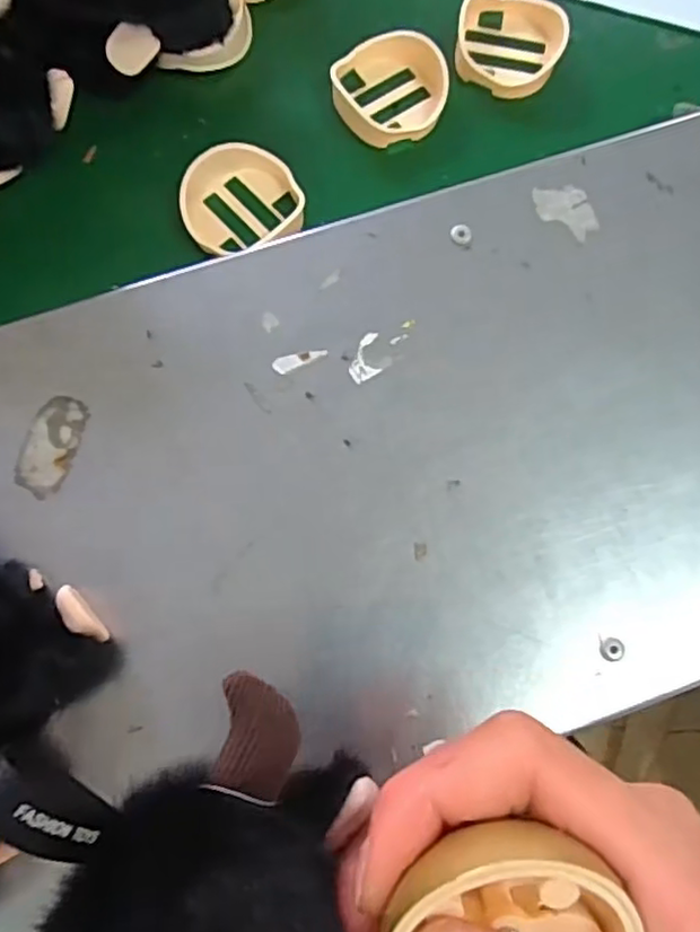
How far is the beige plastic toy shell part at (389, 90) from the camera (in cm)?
35.8
